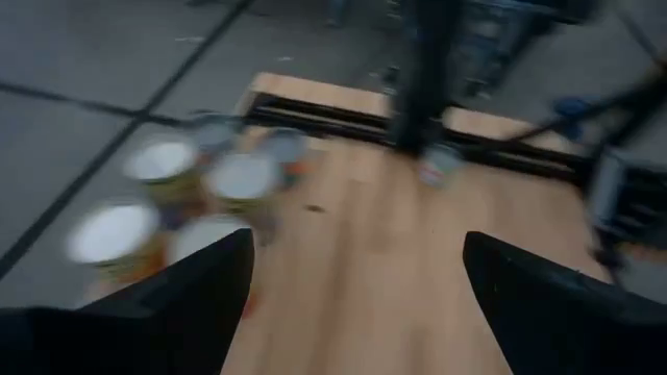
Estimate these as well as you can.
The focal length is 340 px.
nearest to cam (the spot at (11, 252)|the spot at (329, 64)): the spot at (11, 252)
nearest to cam (the spot at (486, 145)|the spot at (268, 179)): the spot at (268, 179)
nearest to cam (the spot at (620, 250)|the spot at (526, 334)): the spot at (526, 334)
